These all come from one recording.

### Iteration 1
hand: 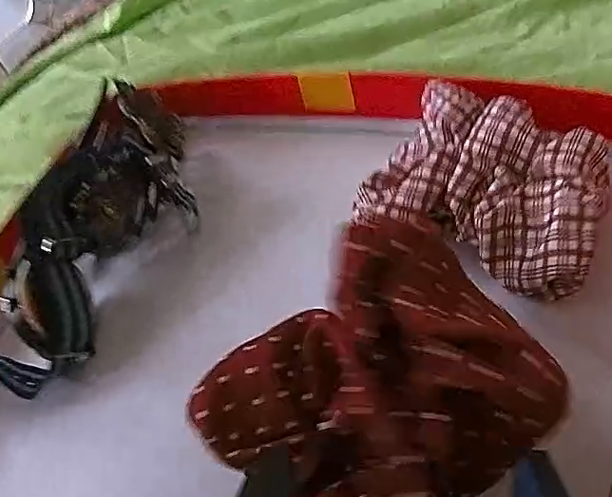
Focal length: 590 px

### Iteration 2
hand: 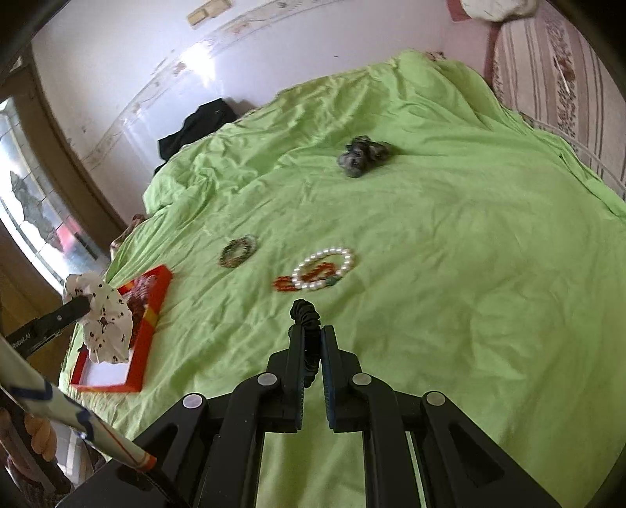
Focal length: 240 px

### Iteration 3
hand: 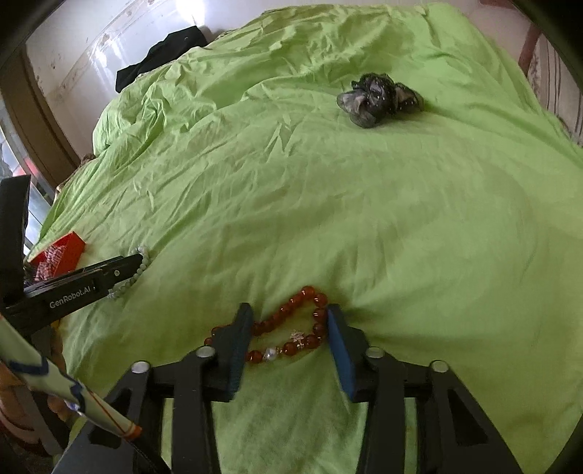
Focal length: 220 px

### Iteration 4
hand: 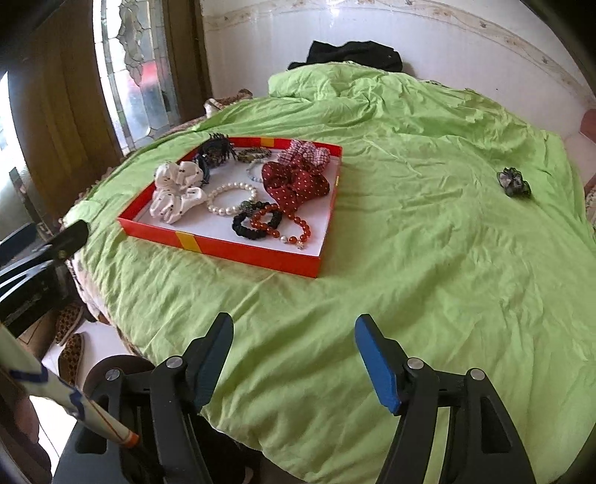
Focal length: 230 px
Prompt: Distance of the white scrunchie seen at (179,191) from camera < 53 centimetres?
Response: yes

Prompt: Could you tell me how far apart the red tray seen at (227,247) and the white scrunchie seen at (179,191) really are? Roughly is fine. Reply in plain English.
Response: The white scrunchie seen at (179,191) lies at a distance from the red tray seen at (227,247) of about 14 centimetres.

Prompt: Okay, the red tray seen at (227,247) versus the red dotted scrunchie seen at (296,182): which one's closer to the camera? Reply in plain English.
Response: Of the red dotted scrunchie seen at (296,182) and the red tray seen at (227,247), the one nearer the lens is the red tray.

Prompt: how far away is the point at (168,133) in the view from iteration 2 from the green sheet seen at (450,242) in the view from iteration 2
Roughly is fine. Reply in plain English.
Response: In the real scene, the green sheet seen at (450,242) in the view from iteration 2 and the point at (168,133) in the view from iteration 2 are separated by 112 centimetres, point to point.

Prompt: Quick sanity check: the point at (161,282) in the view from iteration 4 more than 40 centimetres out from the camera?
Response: no

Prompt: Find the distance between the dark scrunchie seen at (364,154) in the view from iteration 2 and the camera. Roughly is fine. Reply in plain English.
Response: The z-distance from the camera to the dark scrunchie seen at (364,154) in the view from iteration 2 is 39 centimetres.

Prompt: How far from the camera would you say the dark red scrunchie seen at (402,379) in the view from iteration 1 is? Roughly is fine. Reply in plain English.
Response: The distance between the lens and the dark red scrunchie seen at (402,379) in the view from iteration 1 is 13 centimetres.

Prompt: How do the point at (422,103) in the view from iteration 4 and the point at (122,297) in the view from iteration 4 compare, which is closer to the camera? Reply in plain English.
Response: Of the two, the point at (422,103) in the view from iteration 4 and the point at (122,297) in the view from iteration 4, the one nearest the camera is the point at (122,297) in the view from iteration 4.

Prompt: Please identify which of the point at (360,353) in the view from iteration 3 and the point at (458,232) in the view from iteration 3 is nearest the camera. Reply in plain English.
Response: Measured from the camera, the closer of the point at (360,353) in the view from iteration 3 and the point at (458,232) in the view from iteration 3 is the point at (360,353) in the view from iteration 3.

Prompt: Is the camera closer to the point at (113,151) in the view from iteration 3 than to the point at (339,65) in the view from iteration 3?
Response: no

